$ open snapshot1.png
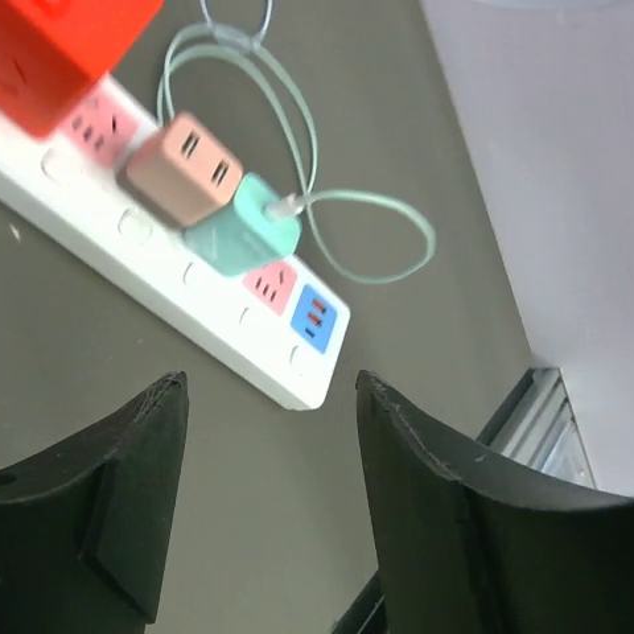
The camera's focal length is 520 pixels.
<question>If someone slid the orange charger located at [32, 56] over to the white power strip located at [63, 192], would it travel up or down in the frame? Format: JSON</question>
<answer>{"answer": "down"}</answer>
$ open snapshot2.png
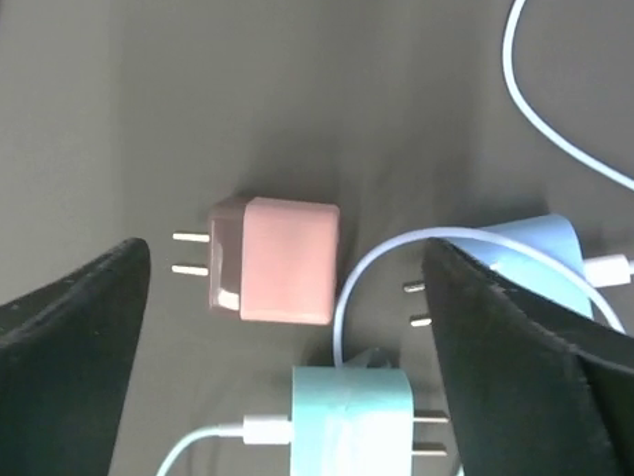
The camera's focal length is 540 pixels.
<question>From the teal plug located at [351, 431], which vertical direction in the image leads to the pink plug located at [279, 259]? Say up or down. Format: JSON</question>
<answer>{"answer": "up"}</answer>
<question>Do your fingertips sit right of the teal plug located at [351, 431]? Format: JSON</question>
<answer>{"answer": false}</answer>
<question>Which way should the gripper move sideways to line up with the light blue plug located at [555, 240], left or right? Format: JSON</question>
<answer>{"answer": "right"}</answer>
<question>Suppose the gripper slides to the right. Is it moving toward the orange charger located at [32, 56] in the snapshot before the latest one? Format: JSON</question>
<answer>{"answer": false}</answer>
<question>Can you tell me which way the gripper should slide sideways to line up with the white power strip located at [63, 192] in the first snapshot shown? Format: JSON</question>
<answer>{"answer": "left"}</answer>
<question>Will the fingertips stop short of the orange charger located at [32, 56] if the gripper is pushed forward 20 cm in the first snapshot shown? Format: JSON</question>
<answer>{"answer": false}</answer>
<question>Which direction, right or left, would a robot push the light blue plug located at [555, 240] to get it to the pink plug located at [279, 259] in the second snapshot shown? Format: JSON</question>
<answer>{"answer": "left"}</answer>
